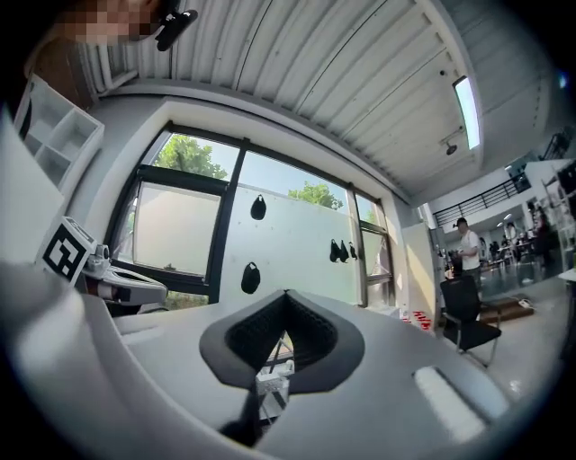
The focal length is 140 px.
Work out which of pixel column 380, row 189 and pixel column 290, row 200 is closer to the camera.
Pixel column 290, row 200.

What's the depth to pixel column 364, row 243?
1.87 m.

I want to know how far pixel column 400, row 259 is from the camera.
1.86 m.

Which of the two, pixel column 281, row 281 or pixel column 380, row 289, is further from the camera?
Pixel column 380, row 289.

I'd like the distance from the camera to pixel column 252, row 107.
1.08 m.

